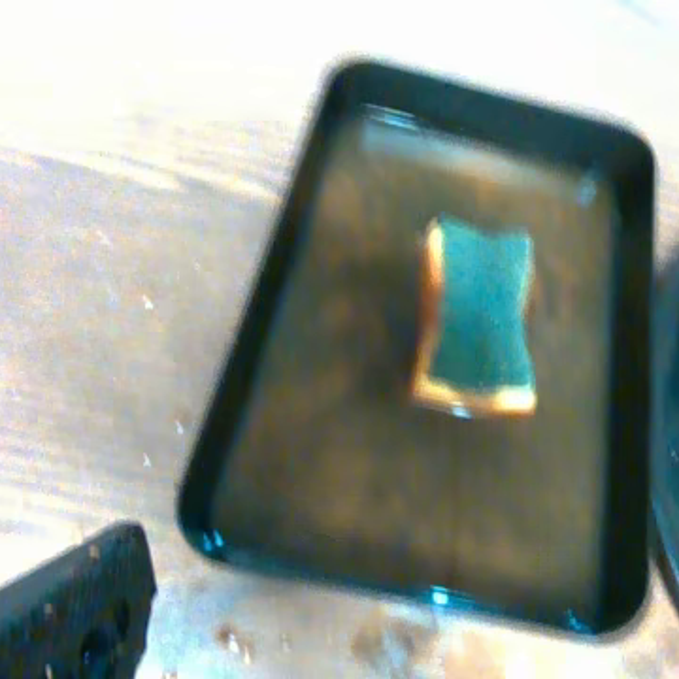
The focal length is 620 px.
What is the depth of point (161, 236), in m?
0.313
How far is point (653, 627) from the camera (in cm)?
26.8
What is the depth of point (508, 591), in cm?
26.3
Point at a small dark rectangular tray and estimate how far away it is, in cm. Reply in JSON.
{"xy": [363, 491], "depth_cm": 27.1}
